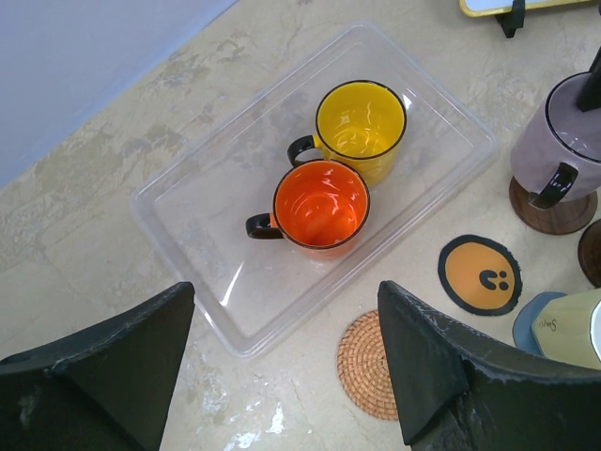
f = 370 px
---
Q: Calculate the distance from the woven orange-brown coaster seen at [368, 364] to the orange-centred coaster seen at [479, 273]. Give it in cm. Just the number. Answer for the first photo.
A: 15.4
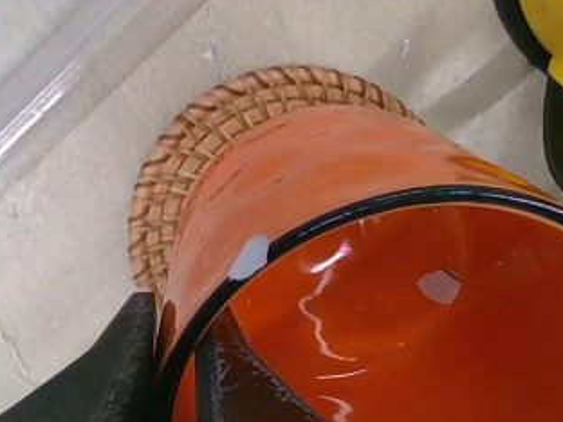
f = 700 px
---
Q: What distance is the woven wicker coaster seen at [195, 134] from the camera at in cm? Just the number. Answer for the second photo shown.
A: 21.5
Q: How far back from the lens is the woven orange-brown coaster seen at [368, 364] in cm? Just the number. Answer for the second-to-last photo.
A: 37.5
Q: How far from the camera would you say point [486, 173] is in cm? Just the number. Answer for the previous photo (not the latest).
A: 41.8
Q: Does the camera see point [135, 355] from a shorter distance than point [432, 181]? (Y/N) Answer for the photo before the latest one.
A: Y.
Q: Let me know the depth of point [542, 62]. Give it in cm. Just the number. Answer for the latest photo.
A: 23.2
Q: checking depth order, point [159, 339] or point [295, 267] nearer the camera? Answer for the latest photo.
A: point [159, 339]
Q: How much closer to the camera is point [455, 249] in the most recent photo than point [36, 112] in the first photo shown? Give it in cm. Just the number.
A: 27.1
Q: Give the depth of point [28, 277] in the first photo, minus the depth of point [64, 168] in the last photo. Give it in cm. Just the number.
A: 22.7
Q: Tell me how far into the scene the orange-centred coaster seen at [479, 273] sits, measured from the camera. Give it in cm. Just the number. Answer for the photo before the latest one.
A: 39.0
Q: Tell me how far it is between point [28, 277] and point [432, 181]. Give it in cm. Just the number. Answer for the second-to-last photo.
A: 49.9
